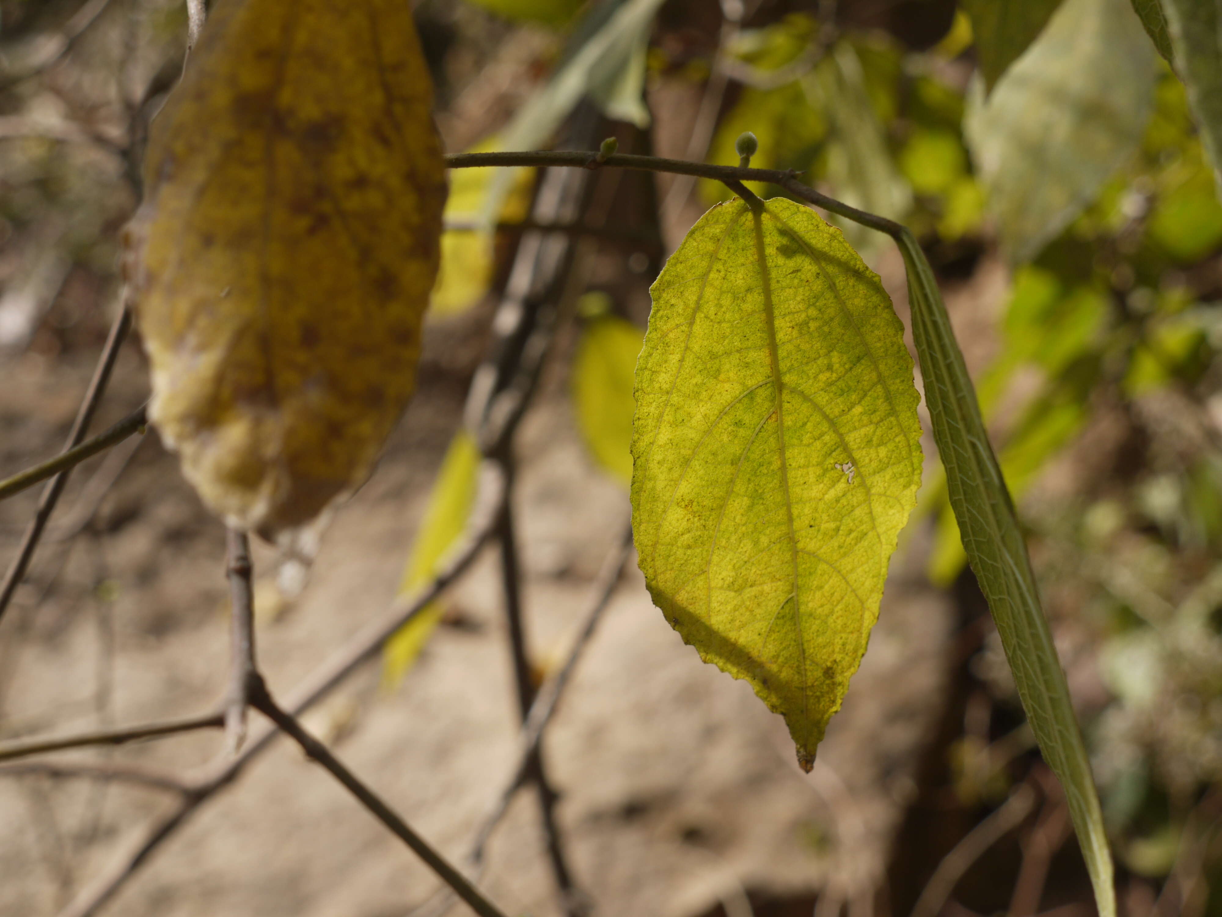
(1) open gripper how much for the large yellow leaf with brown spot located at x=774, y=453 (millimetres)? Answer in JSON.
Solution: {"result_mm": 41}
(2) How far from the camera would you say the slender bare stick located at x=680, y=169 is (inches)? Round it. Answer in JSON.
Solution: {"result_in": 6}
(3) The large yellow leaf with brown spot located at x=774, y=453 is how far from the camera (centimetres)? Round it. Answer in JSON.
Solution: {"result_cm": 18}
